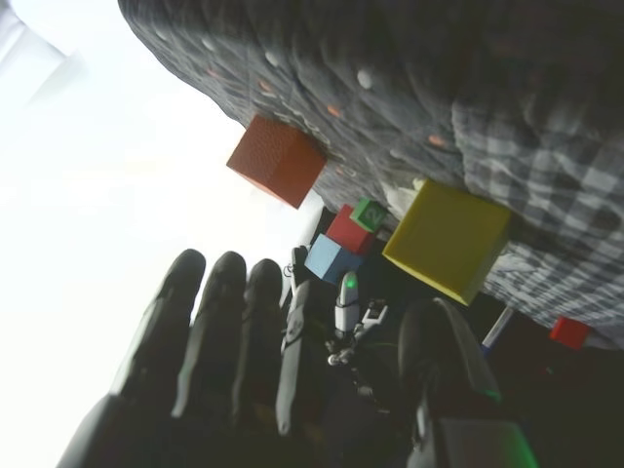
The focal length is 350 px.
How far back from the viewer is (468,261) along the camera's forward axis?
214 millimetres

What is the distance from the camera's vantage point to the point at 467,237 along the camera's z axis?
0.216 metres

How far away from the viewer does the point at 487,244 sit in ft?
0.692

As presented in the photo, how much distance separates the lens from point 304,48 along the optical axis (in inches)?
6.41

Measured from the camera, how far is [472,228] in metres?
0.215

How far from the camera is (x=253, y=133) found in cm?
31.4

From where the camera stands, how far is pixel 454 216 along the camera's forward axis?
0.722 feet
